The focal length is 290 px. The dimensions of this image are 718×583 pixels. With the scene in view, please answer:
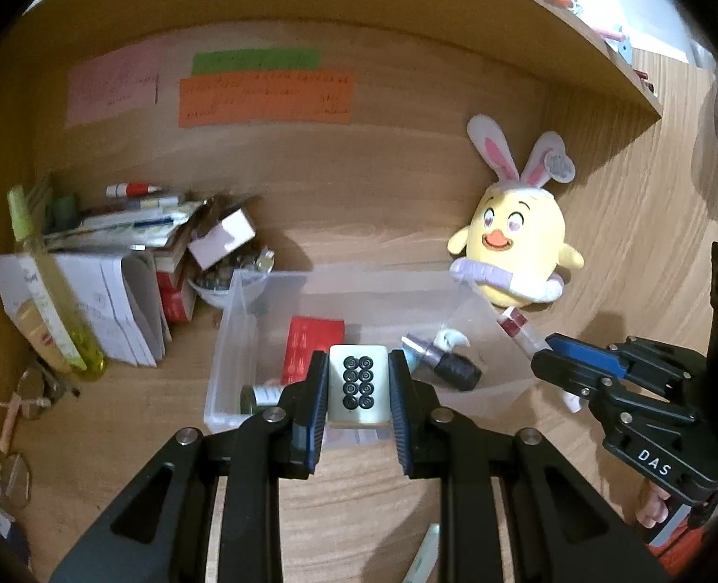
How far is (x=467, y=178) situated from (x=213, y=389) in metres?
0.424

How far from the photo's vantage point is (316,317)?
1.059 feet

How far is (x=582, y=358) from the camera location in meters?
0.135

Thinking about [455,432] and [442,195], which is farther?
[442,195]

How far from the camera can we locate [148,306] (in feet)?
0.771

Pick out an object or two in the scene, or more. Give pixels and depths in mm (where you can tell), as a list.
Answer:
- plush chick [513, 249]: 334 mm
- shelf [573, 59]
- clear bin [227, 353]
- bench [121, 406]: 203 mm

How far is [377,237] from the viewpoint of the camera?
42.6 cm

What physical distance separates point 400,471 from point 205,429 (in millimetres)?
174

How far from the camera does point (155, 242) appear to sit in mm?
203

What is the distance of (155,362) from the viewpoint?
0.806 ft

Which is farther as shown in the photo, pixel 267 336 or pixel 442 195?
pixel 442 195

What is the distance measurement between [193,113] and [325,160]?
17.8 centimetres

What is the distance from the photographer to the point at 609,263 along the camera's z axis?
0.290 metres

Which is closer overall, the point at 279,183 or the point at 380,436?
the point at 380,436

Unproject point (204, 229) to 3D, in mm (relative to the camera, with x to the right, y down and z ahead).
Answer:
(-156, -62, 260)

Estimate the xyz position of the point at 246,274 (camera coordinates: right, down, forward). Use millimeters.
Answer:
(-111, -16, 274)

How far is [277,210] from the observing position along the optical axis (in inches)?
14.10

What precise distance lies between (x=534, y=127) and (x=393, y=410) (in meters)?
0.492
